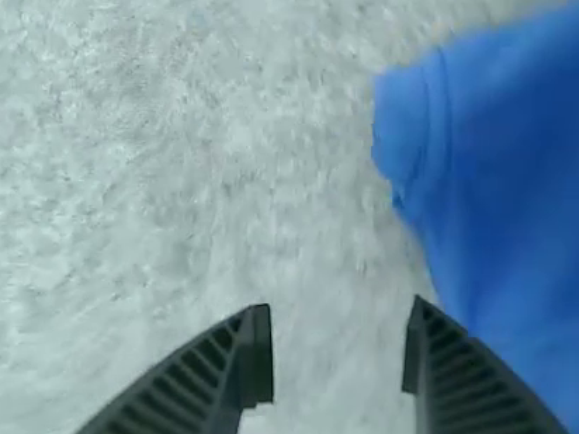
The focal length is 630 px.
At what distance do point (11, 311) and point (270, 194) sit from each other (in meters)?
0.123

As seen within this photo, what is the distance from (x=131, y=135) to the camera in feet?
0.883

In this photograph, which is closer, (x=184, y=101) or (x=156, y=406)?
(x=156, y=406)

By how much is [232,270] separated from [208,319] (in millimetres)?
21

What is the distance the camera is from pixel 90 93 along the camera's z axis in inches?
10.96

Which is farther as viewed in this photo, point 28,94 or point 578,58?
point 28,94

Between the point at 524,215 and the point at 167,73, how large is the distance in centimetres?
15.4

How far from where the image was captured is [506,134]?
214mm

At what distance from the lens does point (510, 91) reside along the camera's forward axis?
213 mm

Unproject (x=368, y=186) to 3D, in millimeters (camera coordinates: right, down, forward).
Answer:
(30, -12, 239)

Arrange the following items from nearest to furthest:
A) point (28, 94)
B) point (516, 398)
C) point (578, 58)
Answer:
1. point (516, 398)
2. point (578, 58)
3. point (28, 94)

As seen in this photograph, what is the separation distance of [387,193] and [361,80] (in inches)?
1.79

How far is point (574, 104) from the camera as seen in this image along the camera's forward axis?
21.0 centimetres

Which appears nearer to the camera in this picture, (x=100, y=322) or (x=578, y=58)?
(x=578, y=58)

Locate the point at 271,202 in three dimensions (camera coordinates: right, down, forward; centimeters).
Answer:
(-0.7, -0.5, 24.8)

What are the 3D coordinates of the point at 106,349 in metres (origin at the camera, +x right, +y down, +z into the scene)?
(-0.074, 0.053, 0.260)

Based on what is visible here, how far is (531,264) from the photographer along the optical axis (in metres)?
0.209

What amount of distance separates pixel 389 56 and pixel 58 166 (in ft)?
0.485

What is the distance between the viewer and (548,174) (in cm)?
21.2

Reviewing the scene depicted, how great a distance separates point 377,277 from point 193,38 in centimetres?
12.6

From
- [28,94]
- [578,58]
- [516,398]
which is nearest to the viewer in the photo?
[516,398]

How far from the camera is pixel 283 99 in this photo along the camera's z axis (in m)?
0.253

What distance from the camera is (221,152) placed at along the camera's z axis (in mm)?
257
